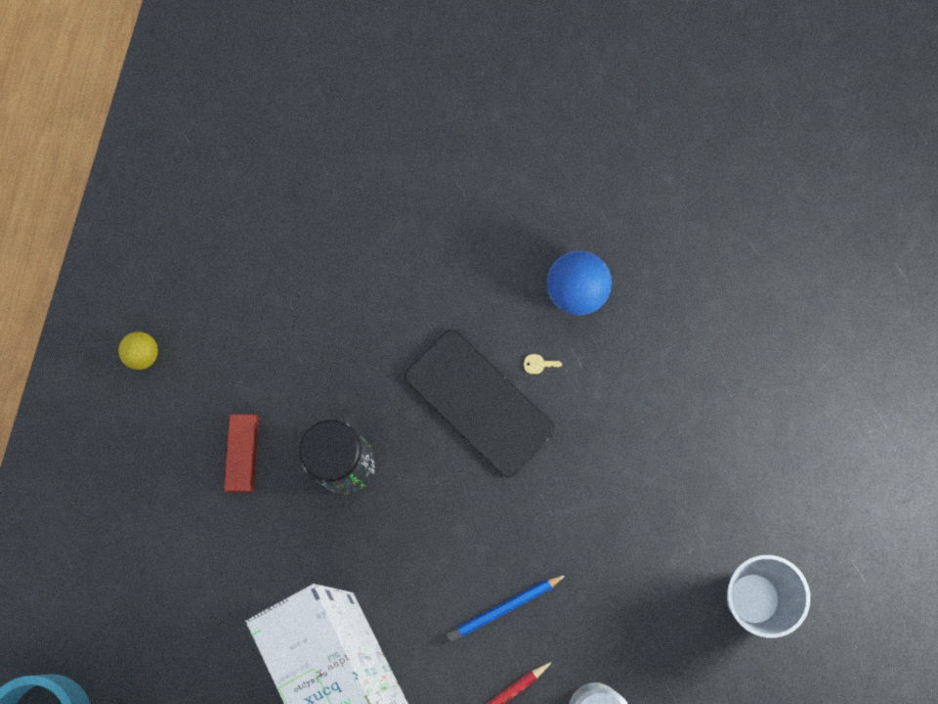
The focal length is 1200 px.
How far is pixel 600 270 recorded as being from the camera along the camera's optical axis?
121.5 cm

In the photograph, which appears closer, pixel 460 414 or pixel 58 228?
pixel 460 414

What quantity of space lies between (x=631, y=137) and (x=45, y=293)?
109.5cm

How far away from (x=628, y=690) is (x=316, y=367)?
460 millimetres

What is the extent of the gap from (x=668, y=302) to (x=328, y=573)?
452mm

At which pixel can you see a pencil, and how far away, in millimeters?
(502,608), 1192 millimeters

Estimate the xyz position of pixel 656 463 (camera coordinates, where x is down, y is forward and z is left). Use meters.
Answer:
(0.115, 1.226, -0.192)

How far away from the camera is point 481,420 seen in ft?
4.064

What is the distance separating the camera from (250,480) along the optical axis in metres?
1.232

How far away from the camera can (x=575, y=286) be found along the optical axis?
120.8 centimetres

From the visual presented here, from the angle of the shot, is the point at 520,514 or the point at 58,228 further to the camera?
the point at 58,228

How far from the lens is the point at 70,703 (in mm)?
1159

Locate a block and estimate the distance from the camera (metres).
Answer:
(241, 453), 1.239 metres

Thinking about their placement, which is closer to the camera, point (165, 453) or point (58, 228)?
point (165, 453)

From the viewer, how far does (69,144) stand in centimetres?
201.7

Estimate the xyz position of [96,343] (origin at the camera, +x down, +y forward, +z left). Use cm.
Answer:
(-0.9, 129.2, 40.3)

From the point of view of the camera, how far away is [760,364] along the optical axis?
1243 millimetres

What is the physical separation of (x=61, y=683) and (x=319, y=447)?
348 millimetres

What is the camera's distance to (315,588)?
39.54 inches
